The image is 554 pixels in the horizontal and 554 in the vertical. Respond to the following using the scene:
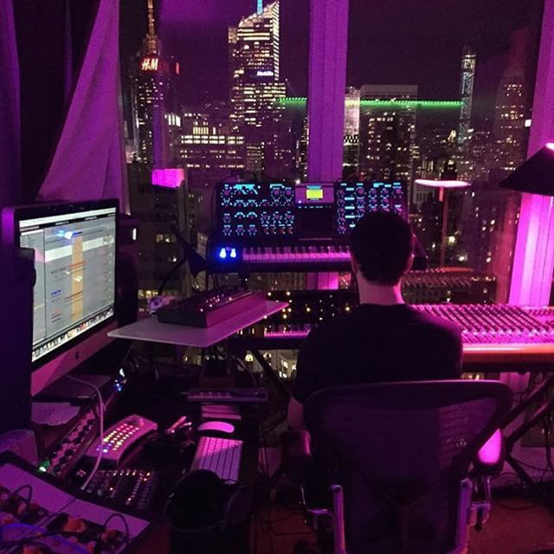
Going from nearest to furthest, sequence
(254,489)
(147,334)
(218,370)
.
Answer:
(254,489) → (147,334) → (218,370)

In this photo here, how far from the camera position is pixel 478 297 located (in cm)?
299

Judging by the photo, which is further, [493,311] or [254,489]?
[493,311]

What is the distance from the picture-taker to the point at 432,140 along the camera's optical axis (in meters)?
2.98

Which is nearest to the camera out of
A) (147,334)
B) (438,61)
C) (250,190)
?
(147,334)

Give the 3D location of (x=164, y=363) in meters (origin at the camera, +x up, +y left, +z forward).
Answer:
(-0.36, 0.47, 2.39)

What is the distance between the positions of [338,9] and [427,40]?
51cm

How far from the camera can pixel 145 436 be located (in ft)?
5.29

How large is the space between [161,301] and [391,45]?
5.90 feet

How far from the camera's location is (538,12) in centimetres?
298

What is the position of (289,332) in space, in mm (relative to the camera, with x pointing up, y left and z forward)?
(-223, -50, 2293)

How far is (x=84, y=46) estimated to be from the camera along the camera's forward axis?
6.43 feet

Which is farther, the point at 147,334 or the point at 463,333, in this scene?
the point at 463,333

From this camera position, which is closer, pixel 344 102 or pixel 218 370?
pixel 218 370

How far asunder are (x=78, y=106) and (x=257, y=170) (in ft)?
3.34

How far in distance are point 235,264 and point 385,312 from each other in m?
0.97

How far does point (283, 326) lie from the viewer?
92.0 inches

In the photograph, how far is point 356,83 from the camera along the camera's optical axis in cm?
291

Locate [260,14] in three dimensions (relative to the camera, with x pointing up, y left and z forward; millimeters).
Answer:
(1335, 81, 2914)

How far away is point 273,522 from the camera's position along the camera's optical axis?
9.09 feet

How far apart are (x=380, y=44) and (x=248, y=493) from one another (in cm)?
240

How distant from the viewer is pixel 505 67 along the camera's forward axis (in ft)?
10.1

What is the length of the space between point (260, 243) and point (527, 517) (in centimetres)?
192
